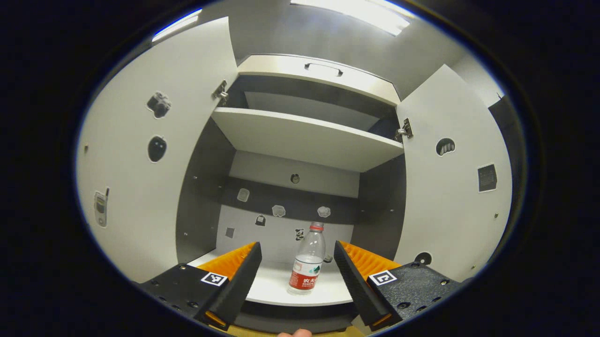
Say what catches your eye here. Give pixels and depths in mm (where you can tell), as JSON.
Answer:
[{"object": "handle", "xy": [323, 68], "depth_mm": 349}, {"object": "clear bottle", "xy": [307, 262]}]

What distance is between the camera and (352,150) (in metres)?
0.366

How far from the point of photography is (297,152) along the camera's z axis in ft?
1.426

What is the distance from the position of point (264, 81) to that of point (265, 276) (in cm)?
63.1

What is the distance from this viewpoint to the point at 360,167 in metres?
0.465

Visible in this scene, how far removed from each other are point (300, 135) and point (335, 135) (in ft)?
0.269

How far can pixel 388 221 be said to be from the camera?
311 mm

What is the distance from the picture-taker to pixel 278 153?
0.465 m

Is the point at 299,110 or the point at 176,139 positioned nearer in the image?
the point at 176,139

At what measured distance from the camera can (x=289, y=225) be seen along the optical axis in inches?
18.09

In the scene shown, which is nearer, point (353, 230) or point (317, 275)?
point (317, 275)

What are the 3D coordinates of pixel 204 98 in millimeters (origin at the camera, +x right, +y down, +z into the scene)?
(-191, -161, 220)

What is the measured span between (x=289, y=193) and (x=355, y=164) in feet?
0.778

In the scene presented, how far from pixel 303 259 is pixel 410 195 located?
268 millimetres

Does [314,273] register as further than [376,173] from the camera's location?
No

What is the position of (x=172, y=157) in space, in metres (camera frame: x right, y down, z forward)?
(-0.215, -0.023, 0.184)

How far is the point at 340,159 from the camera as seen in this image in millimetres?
434

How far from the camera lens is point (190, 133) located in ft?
0.718
